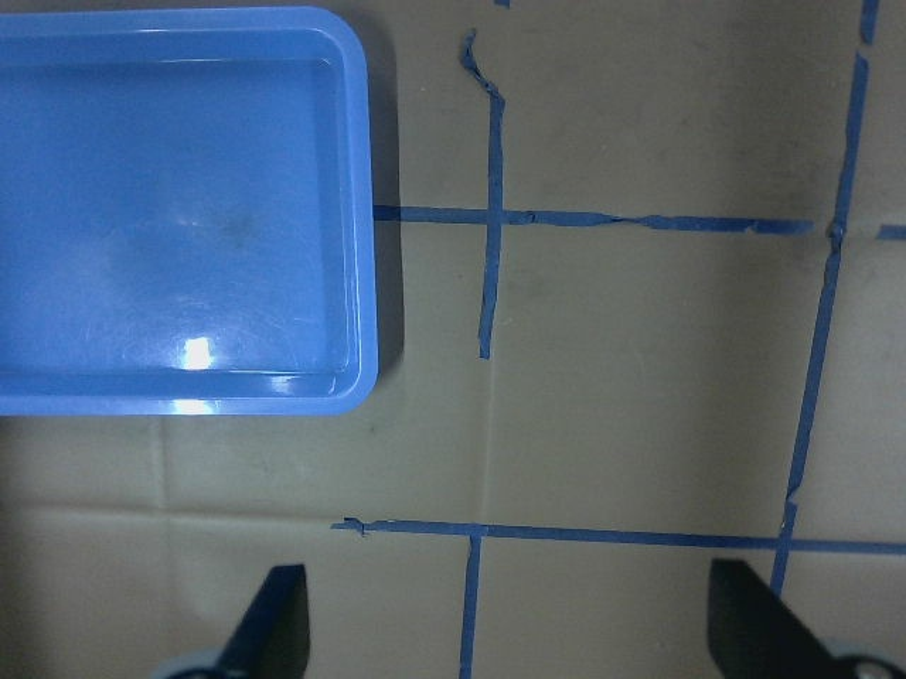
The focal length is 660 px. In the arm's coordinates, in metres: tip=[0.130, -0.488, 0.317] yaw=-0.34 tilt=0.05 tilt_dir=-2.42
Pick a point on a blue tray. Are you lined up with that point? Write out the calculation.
Blue tray: at (187, 229)
Spot straight below the gripper: (483, 351)
Offset right in the picture ≈ -0.209 m
Offset up in the picture ≈ 0.092 m
Picture right, in the arm's axes = (cos(yaw), sin(yaw)) = (cos(-0.34), sin(-0.34)) = (0.943, -0.333)
Picture up, in the arm's axes = (-sin(yaw), cos(yaw)) = (0.333, 0.943)
Move = offset right · picture right + offset up · picture up = -0.209 · (0.943, -0.333) + 0.092 · (0.333, 0.943) = (-0.166, 0.156) m
New position = tip + move = (0.130, -0.488) + (-0.166, 0.156) = (-0.036, -0.332) m
Length of the move = √((-0.166)² + 0.156²) = 0.228 m
Lined up (within 0.02 m)? 0.228 ≥ 0.02, so no
